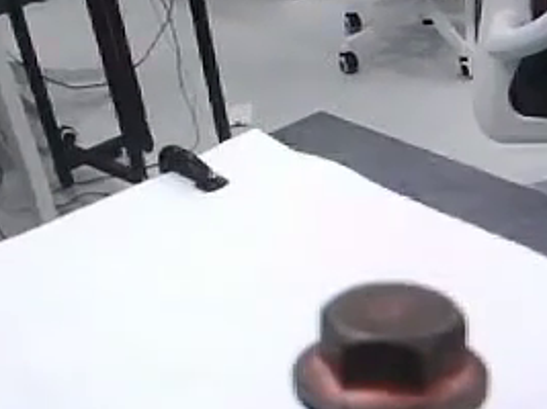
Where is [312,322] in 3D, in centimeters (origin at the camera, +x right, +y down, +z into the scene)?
(2.4, 7.2, 61.5)

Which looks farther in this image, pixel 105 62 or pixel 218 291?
pixel 105 62

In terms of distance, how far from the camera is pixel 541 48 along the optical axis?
5.142 feet

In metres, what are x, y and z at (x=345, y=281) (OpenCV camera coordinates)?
(0.046, 0.050, 0.652)

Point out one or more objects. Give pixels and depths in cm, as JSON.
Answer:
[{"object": "copper-coloured bolt", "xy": [392, 356], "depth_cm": 9.5}]

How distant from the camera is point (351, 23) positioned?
3.367m

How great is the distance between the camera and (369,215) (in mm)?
726

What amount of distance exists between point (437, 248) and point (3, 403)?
0.945 feet

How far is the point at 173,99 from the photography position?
9.519 ft

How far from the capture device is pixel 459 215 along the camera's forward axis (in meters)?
0.708

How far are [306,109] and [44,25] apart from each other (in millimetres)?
1128

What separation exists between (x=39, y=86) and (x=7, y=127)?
56.8cm

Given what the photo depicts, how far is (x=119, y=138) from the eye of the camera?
2564 millimetres

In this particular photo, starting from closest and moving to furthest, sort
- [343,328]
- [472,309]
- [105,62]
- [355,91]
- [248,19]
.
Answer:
[343,328], [472,309], [105,62], [355,91], [248,19]

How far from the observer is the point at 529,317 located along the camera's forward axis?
58.5 cm

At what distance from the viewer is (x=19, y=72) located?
2661mm

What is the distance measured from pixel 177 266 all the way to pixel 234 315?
0.265 ft
